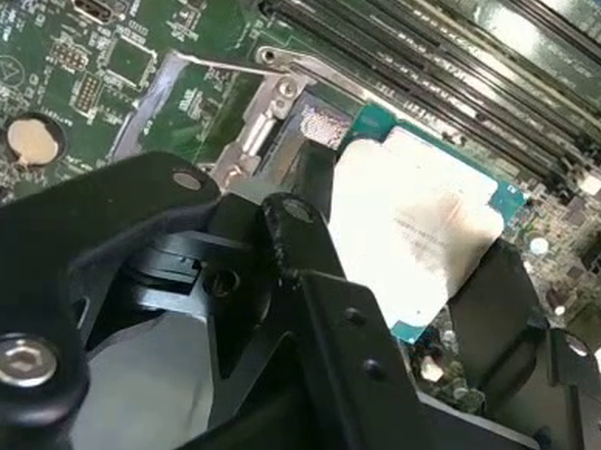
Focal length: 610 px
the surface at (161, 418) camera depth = 9.3 inches
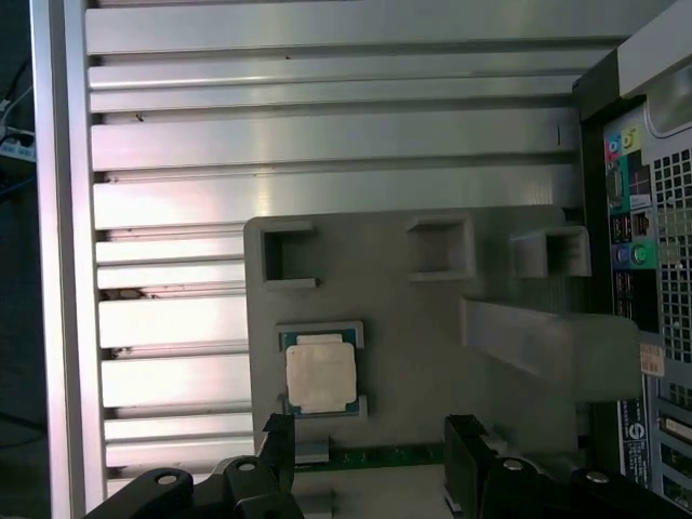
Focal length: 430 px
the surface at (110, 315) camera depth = 11.2 inches
